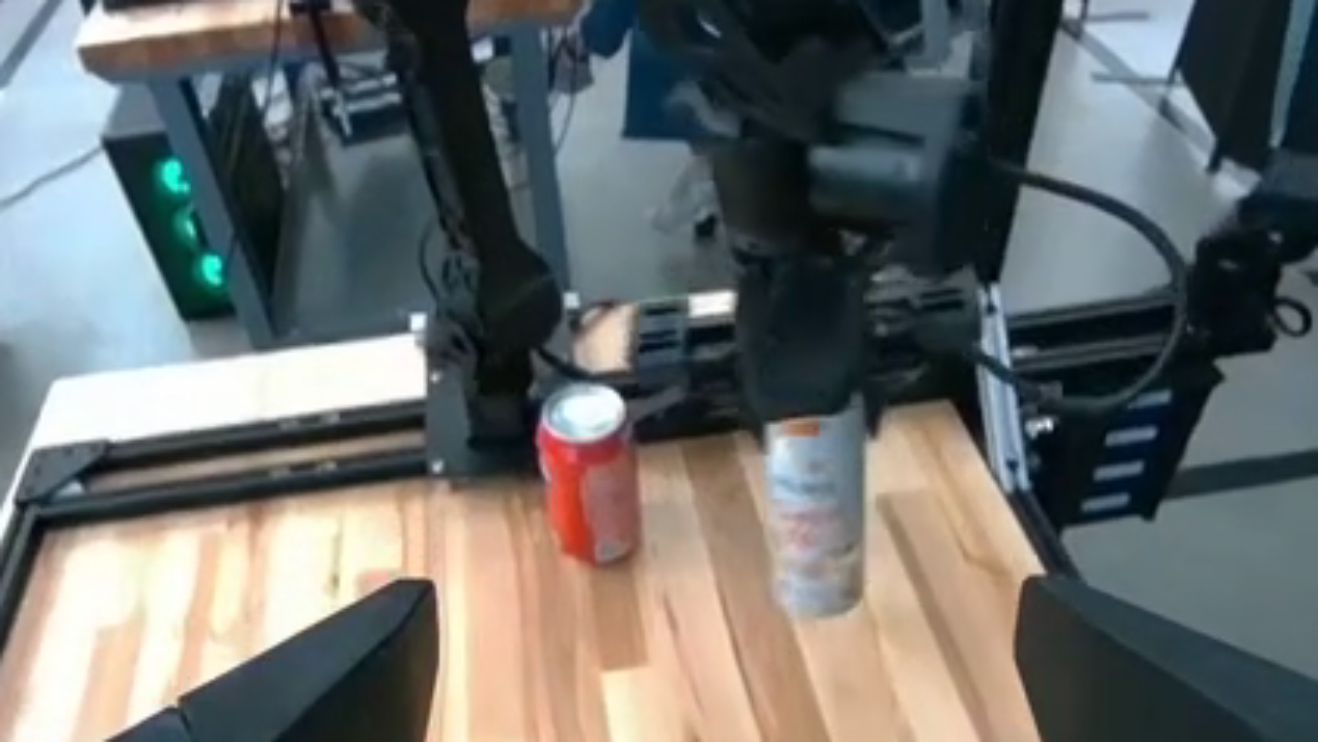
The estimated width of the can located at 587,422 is 2.4 in.
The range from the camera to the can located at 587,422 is 25.8 in.
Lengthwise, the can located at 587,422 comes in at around 5.1 in.
